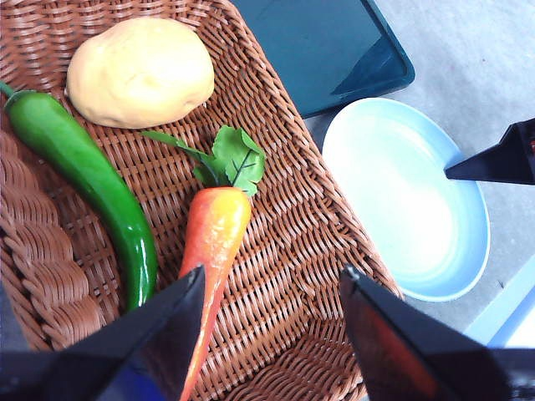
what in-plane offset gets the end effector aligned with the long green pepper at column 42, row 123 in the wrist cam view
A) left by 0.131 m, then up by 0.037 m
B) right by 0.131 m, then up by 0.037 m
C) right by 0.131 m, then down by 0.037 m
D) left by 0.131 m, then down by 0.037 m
A
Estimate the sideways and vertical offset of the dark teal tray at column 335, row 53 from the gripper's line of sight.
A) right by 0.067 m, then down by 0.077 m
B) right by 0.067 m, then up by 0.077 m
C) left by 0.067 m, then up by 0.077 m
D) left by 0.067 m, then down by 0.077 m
B
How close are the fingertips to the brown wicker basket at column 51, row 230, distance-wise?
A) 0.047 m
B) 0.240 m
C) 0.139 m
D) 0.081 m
C
